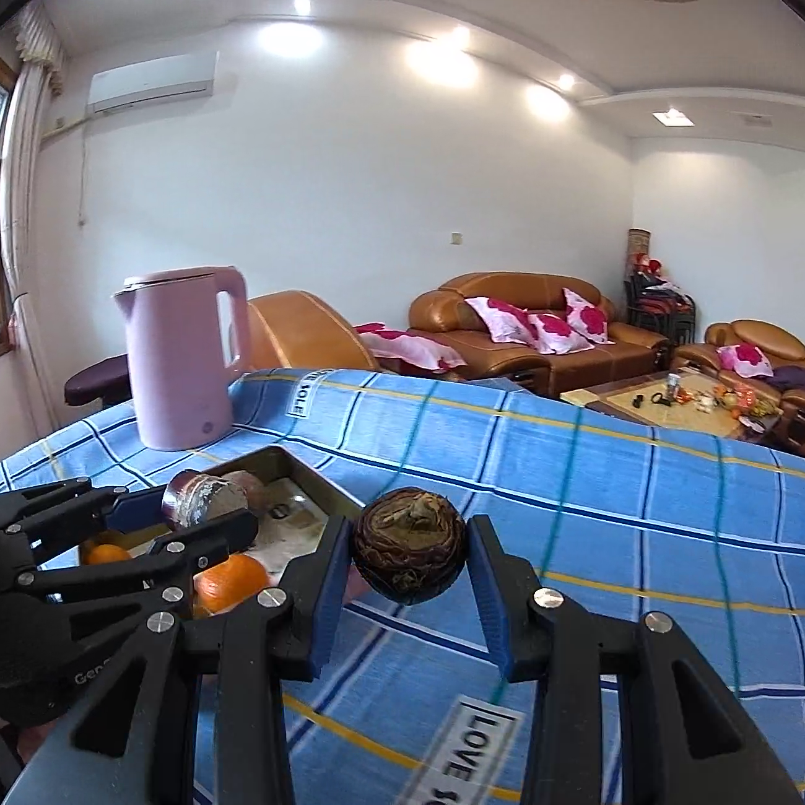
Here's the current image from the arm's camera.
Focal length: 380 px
If the camera can't move and both are equally far away, which of the pink kettle or the wrinkled brown fruit located at (409, 537) would need a more telephoto setting to fill the picture?
a. the wrinkled brown fruit
b. the pink kettle
a. the wrinkled brown fruit

A cursor meant for the pink kettle was placed on the wrinkled brown fruit located at (409, 537) by mistake. Which direction, as seen in this photo, corrects it: left or right?
a. left
b. right
a. left

Reading the objects left to right like words in a sentence, does the wrinkled brown fruit located at (409, 537) come after or before the pink kettle?
a. after
b. before
a. after

If only a small saucer is free to put one down on, which would fit on it less easily, the wrinkled brown fruit located at (409, 537) or the pink kettle?
a. the pink kettle
b. the wrinkled brown fruit
a. the pink kettle

If a gradient fades the image to black at its top edge, which of the pink kettle or the wrinkled brown fruit located at (409, 537) would be dimmed more?
a. the pink kettle
b. the wrinkled brown fruit
a. the pink kettle

